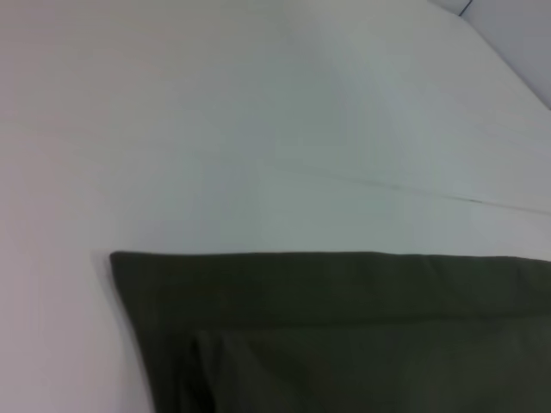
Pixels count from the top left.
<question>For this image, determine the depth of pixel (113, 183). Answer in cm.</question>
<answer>30.2 cm</answer>
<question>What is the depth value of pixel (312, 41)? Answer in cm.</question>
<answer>59.3 cm</answer>
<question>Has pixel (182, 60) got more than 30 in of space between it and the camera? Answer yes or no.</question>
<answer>No</answer>
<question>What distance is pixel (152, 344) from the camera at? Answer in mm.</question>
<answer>247 mm</answer>
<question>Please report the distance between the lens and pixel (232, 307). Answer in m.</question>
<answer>0.280 m</answer>
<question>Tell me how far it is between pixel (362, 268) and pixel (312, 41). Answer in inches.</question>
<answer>13.0 in</answer>
